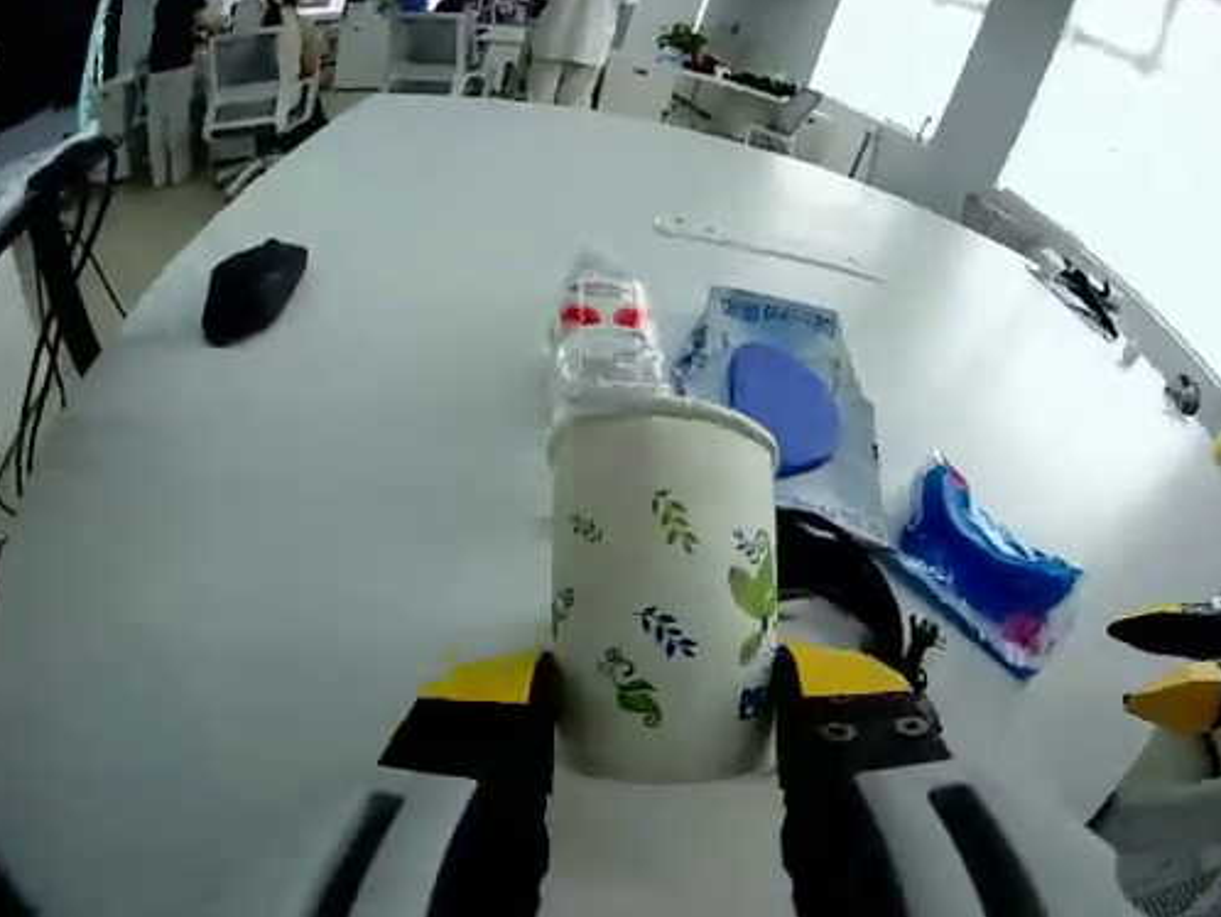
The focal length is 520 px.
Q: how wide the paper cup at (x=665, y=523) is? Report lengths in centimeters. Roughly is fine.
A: About 5 centimeters.
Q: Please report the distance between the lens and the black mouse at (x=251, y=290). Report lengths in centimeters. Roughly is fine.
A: Estimated at 23 centimeters.
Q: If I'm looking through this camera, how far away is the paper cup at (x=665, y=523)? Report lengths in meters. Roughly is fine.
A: 0.10 meters, roughly.
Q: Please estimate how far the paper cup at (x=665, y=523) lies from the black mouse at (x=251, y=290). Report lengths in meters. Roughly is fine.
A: Close to 0.30 meters.
